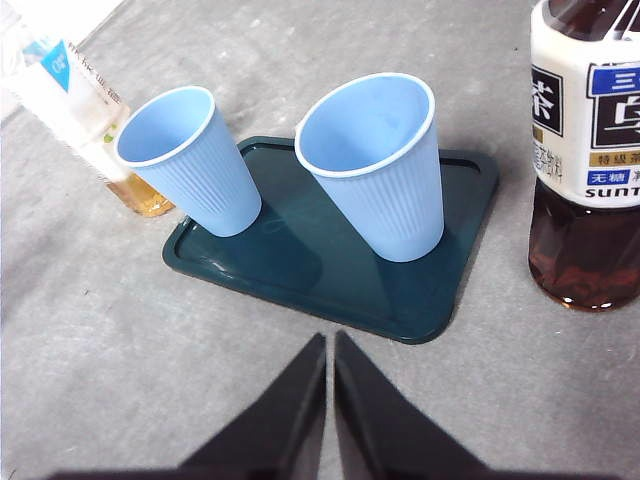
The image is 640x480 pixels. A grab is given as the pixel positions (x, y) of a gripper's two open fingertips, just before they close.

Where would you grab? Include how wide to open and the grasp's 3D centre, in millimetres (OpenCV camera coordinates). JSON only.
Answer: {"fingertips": [[137, 186], [231, 115]], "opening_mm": 90, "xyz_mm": [-110, -68, 350]}

